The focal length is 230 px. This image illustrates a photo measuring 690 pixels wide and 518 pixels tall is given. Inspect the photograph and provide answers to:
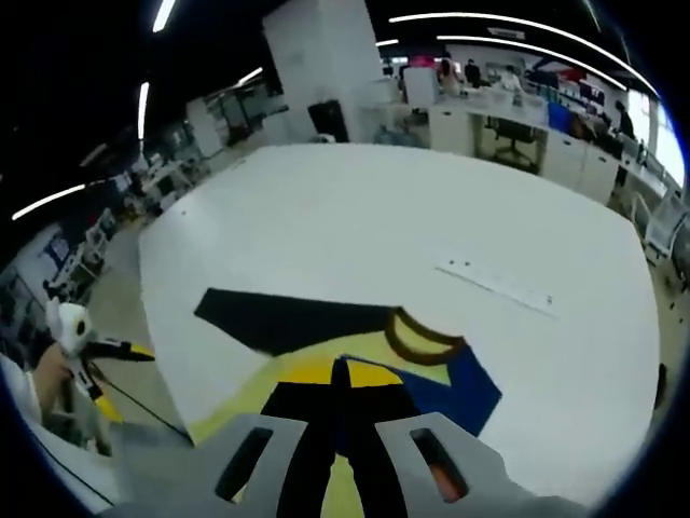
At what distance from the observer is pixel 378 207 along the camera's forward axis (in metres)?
0.62

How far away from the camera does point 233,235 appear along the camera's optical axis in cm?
70.0

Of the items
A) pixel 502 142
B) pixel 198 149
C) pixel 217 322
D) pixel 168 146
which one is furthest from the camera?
pixel 198 149

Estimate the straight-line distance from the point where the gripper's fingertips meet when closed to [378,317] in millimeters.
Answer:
260

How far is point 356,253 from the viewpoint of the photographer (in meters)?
0.51

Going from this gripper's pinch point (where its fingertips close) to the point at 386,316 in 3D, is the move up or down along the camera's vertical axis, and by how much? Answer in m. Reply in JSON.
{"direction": "down", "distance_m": 0.042}

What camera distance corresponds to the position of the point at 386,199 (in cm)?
64.1

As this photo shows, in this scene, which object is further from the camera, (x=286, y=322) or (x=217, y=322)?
(x=217, y=322)

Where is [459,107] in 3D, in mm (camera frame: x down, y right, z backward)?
(-1389, 1085, -1540)

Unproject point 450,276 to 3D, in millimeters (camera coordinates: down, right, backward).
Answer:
(33, 209, -403)

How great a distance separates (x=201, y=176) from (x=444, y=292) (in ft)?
20.01

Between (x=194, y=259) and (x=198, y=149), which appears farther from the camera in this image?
(x=198, y=149)

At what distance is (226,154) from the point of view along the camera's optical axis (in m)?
5.04

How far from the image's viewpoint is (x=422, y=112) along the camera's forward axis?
3336mm

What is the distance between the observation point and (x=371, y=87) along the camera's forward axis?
2004 mm

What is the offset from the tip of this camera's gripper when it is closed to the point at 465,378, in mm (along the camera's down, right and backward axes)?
(117, 169, -137)

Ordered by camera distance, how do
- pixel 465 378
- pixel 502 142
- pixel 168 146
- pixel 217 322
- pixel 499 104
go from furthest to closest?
1. pixel 168 146
2. pixel 502 142
3. pixel 499 104
4. pixel 217 322
5. pixel 465 378

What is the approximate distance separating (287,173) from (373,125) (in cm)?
220.3

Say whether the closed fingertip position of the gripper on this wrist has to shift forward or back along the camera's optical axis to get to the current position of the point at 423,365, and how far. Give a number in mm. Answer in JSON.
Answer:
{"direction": "forward", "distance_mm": 172}

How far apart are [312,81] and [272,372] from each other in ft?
10.11

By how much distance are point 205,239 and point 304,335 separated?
603mm

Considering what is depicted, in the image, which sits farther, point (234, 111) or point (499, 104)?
point (234, 111)

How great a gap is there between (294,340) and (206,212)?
87.2cm

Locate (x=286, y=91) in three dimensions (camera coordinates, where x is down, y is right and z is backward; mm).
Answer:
(-2390, -777, -2543)

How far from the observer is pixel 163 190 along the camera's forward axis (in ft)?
13.18

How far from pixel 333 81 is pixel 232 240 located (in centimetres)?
247.3

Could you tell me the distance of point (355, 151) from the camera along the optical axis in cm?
99.9
